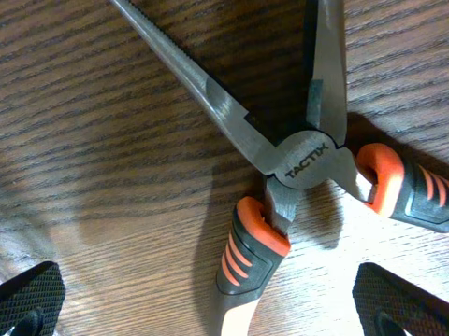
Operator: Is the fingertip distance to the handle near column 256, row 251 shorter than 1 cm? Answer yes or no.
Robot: no
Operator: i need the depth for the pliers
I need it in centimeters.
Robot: Roughly 7.6 cm from the viewpoint.
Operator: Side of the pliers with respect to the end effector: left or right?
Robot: From what I can see, right.
